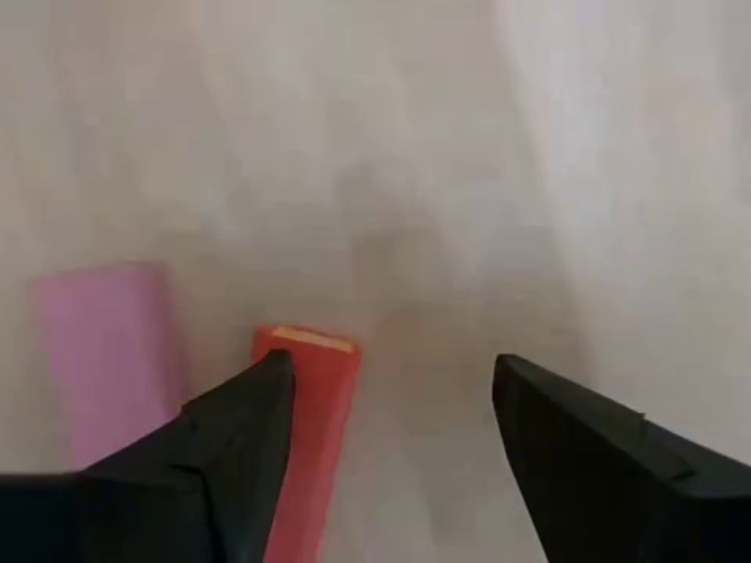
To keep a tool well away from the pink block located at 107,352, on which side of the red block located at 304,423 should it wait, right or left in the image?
right
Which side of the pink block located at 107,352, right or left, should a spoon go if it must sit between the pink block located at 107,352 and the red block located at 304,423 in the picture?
right
